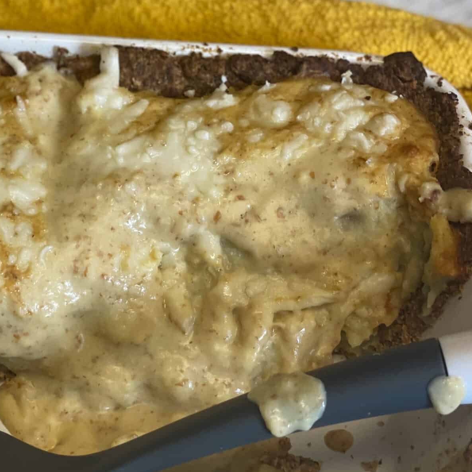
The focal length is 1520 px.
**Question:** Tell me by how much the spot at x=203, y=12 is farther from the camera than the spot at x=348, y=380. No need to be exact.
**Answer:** about 117 millimetres

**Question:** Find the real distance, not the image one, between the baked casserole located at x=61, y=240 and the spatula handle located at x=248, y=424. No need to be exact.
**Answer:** about 79 millimetres

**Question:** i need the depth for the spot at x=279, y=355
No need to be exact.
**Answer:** about 451 millimetres

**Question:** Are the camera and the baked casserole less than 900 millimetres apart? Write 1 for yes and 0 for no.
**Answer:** 1

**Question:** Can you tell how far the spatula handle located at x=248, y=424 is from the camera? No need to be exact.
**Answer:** about 419 millimetres

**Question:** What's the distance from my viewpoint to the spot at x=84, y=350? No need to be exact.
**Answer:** about 459 millimetres

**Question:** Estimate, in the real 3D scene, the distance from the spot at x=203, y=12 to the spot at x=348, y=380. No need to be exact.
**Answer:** about 171 millimetres

